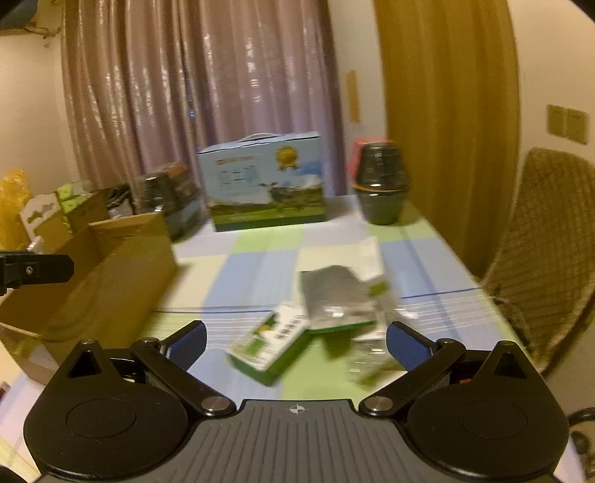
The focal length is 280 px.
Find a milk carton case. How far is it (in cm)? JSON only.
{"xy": [262, 182], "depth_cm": 59.7}
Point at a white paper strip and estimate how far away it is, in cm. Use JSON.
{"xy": [366, 256], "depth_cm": 37.2}
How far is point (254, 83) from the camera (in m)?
1.306
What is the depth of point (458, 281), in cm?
40.2
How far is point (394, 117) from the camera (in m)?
0.661
